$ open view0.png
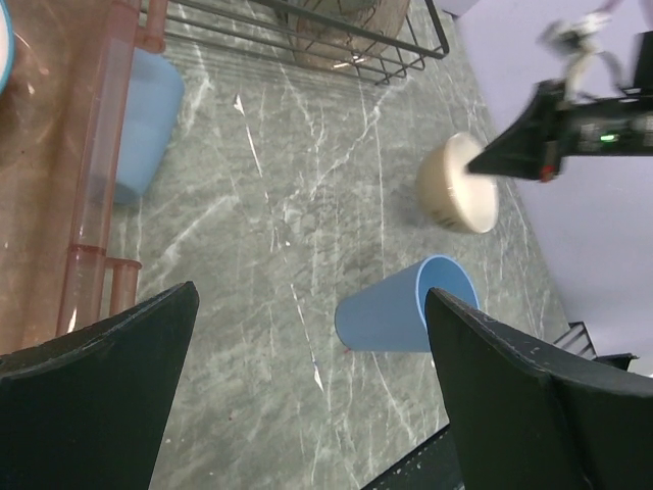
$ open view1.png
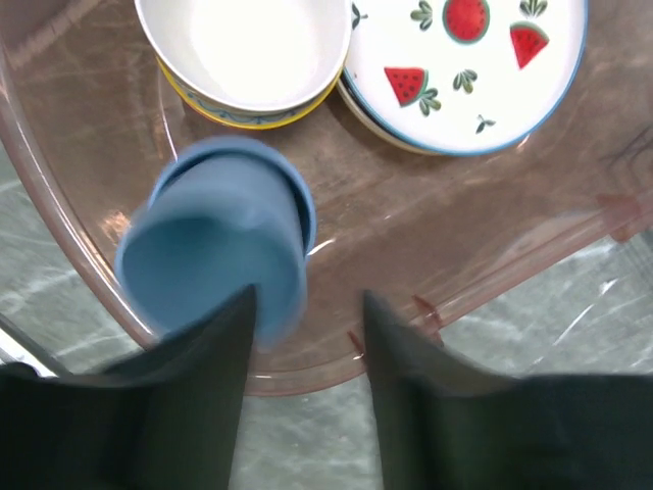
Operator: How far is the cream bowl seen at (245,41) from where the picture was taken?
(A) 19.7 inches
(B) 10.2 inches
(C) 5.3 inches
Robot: B
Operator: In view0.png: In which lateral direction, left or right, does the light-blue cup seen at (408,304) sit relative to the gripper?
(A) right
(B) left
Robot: A
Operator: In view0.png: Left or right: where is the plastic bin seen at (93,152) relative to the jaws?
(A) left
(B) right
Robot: A
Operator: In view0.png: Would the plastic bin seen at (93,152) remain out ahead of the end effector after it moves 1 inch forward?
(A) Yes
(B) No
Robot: A
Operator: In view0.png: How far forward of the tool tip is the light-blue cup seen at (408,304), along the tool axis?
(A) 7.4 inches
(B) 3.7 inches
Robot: B
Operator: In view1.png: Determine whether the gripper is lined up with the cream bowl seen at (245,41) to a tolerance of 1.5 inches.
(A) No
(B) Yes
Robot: A
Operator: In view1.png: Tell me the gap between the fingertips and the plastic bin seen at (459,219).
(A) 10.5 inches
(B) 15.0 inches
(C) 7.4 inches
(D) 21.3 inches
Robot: A
